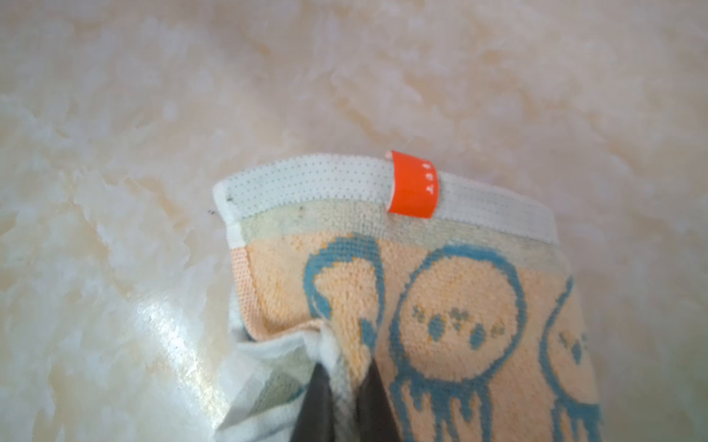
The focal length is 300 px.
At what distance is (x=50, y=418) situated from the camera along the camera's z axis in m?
0.177

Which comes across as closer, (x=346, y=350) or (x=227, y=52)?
(x=346, y=350)

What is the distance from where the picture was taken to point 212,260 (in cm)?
19.7

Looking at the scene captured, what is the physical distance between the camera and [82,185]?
0.209 m

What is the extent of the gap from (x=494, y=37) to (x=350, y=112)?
5.08 inches

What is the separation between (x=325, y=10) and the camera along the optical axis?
24.2 centimetres

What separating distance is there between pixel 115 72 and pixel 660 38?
0.428 m

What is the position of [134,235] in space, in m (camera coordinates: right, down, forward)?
(-0.150, 0.009, 0.201)

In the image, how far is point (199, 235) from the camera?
20.1cm

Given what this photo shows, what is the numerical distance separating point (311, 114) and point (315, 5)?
3.84 inches

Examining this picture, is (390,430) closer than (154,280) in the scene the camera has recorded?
Yes

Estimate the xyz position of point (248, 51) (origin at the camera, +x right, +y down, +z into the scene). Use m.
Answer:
(-0.085, -0.128, 0.233)

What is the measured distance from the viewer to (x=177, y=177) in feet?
0.690

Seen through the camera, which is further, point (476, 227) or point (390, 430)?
point (476, 227)

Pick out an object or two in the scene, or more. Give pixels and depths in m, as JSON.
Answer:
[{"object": "orange tag", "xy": [412, 183], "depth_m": 0.096}, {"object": "white hem", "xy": [310, 181], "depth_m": 0.097}]

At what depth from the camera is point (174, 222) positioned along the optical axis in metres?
0.203

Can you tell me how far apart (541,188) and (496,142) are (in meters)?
0.042

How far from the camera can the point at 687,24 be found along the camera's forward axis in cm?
23.6
